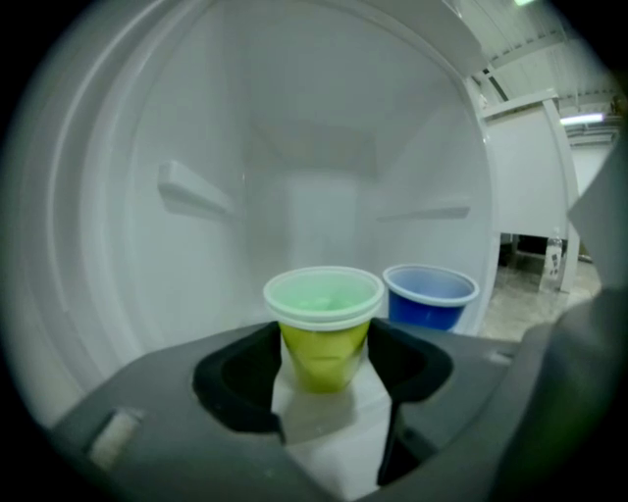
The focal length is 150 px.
- relative depth point [350, 252] wrt the green cup seen at [324, 324] (cm): 15.5
- Euclidean distance point [322, 158] to the green cup seen at [324, 324] (cm): 20.9
- point [409, 169] camera distance (cm): 16.4
- distance to point [322, 158] minus distance to point [194, 309] (cm): 12.3
- camera range to point [435, 140] (cm): 12.3
- d_depth(point [372, 252], point [402, 176]) (cm): 5.6
